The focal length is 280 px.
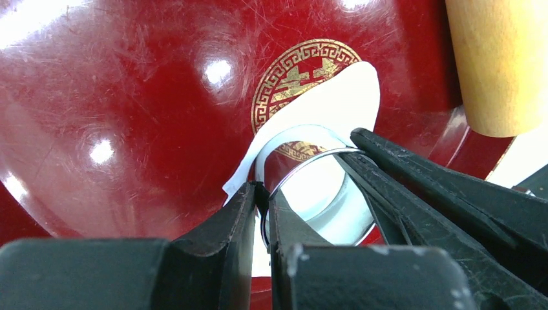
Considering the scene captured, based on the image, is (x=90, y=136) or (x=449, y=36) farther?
(x=449, y=36)

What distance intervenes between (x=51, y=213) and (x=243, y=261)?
0.103m

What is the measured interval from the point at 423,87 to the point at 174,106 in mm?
148

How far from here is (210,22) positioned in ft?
0.376

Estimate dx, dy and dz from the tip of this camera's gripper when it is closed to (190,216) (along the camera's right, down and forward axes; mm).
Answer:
(-41, 16, 8)

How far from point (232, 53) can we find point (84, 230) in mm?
113

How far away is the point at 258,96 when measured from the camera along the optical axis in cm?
13.8

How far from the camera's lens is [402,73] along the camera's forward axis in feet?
0.535

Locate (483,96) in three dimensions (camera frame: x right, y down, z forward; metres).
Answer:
(0.120, -0.035, 0.157)

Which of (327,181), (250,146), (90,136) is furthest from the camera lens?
(327,181)

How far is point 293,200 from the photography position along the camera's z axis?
17.4cm

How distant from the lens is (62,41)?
10.0 centimetres

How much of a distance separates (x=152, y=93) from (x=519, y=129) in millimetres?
201

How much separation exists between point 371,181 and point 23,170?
0.148m

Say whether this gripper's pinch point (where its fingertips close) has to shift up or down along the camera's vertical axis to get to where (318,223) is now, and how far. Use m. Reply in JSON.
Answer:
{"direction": "down", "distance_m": 0.027}

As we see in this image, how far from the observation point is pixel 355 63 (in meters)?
0.147

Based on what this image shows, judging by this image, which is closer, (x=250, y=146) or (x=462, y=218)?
(x=462, y=218)

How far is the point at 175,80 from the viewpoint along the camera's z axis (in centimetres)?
12.1

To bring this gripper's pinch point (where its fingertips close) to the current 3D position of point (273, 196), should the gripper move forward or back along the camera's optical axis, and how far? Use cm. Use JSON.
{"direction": "back", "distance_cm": 2.8}

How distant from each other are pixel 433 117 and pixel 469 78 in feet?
0.121

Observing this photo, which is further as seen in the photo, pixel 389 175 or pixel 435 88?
pixel 435 88

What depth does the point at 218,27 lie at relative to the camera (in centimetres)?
11.7

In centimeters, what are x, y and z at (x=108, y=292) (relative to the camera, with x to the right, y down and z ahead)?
(-1.8, 1.4, 3.0)

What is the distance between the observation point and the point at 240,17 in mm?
118

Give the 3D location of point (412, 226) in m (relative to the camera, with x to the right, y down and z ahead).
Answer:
(0.055, 0.027, 0.109)

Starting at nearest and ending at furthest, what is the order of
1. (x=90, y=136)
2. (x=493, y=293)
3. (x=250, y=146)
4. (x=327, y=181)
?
(x=493, y=293)
(x=90, y=136)
(x=250, y=146)
(x=327, y=181)

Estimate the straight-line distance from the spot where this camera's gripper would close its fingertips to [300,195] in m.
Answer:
0.033
